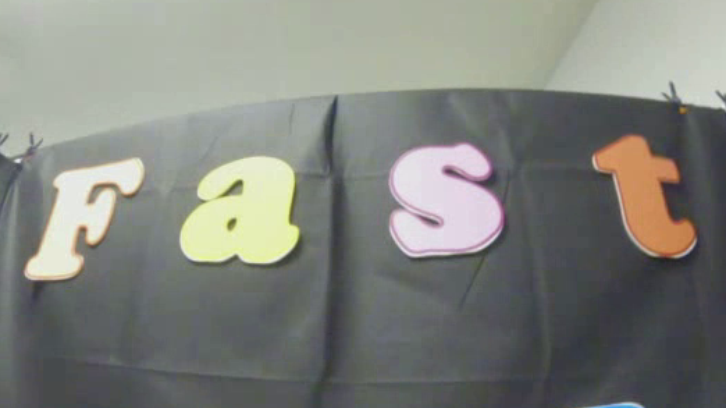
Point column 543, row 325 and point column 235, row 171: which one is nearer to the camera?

point column 543, row 325

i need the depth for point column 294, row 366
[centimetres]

62.7 cm

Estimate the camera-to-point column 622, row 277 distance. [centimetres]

67.8 cm

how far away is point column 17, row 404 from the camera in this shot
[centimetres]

60.8 cm

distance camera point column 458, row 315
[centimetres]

66.8 cm

